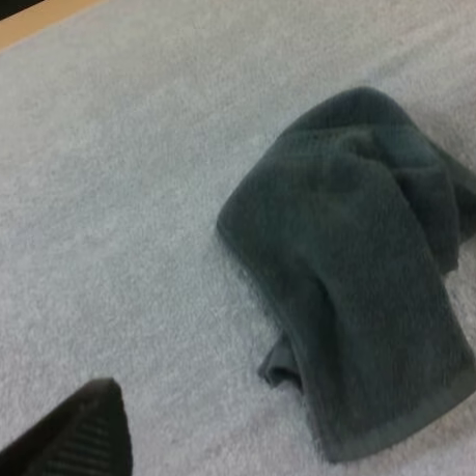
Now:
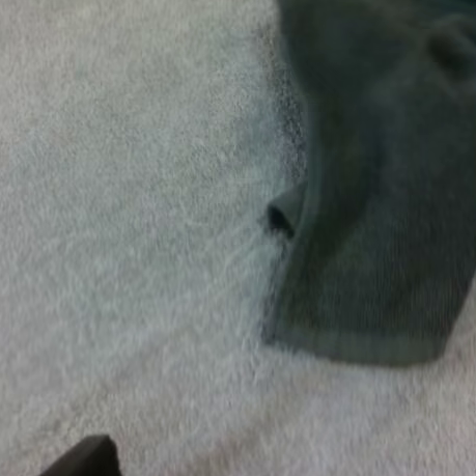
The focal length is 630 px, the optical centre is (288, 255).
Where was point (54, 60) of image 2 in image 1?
[233, 178]
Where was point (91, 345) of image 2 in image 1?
[245, 392]
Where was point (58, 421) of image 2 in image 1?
[215, 450]
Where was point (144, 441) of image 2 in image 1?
[282, 473]
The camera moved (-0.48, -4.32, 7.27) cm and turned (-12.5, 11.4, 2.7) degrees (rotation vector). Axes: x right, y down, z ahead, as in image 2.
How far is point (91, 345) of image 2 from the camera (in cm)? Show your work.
Same point in image 1: (245, 392)
Lens distortion: small
With the camera's turn undone = (245, 392) rotated by (12.5, -11.4, -2.7) degrees = (121, 259)
Parallax in y = 259 - 345 = -86 px
Pixels from centre = 259 - 255 = 4 px
Depth = (focal length × move down - pixels from centre × move ahead) / parallax = (630 × (-4.32) - 4 × 7.27) / (-86) = (-2721.6 - 29.08) / (-86) = -2750.68 / (-86) = 32.0 cm
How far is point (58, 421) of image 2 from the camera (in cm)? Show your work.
Same point in image 1: (215, 450)
Lens distortion: small
With the camera's turn undone = (215, 450) rotated by (12.5, -11.4, -2.7) degrees = (95, 318)
Parallax in y = 318 - 421 = -103 px
Pixels from centre = 318 - 255 = 63 px
Depth = (focal length × move down - pixels from centre × move ahead) / parallax = (630 × (-4.32) - 63 × 7.27) / (-103) = (-2721.6 - 458.01) / (-103) = -3179.61 / (-103) = 30.9 cm
